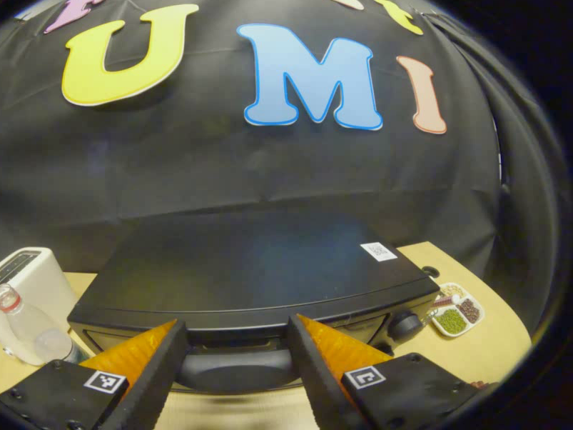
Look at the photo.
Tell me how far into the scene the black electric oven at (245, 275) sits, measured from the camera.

7.6 inches

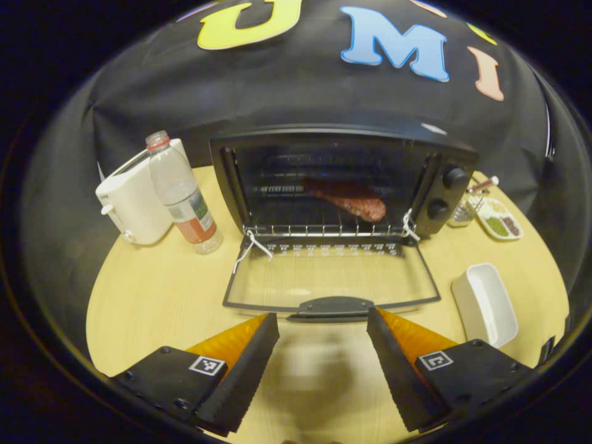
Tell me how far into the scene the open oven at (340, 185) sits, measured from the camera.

11.7 inches

